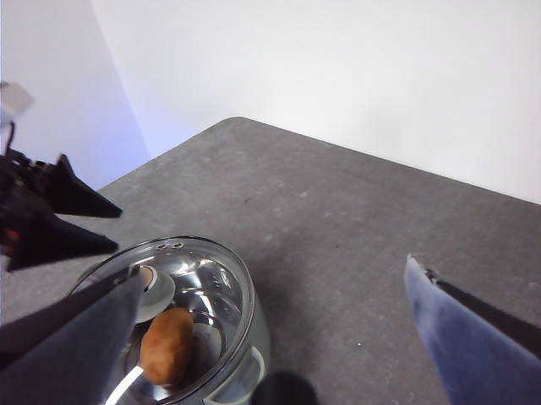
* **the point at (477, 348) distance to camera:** 3.7 inches
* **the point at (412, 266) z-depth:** 5.5 inches
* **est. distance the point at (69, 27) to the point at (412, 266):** 59.2 inches
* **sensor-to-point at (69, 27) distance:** 50.8 inches
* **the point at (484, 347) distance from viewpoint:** 3.6 inches
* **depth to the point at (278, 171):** 34.5 inches
